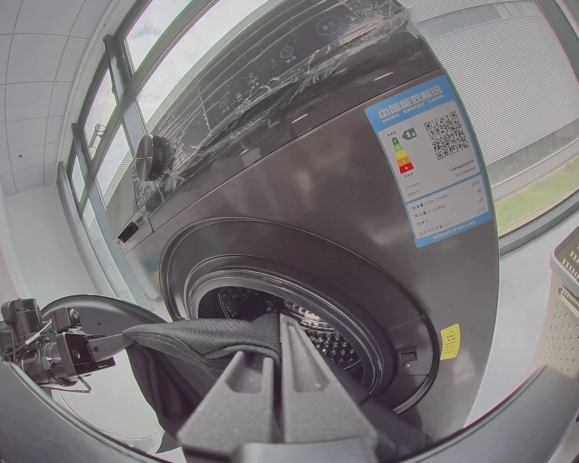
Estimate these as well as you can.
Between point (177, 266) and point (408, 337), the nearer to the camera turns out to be point (408, 337).
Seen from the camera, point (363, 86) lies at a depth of 11 cm.
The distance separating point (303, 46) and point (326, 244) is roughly 16 cm.
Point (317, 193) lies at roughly 15 cm from the camera.
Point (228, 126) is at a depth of 15 cm.
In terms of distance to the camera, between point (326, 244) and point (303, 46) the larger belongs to point (326, 244).
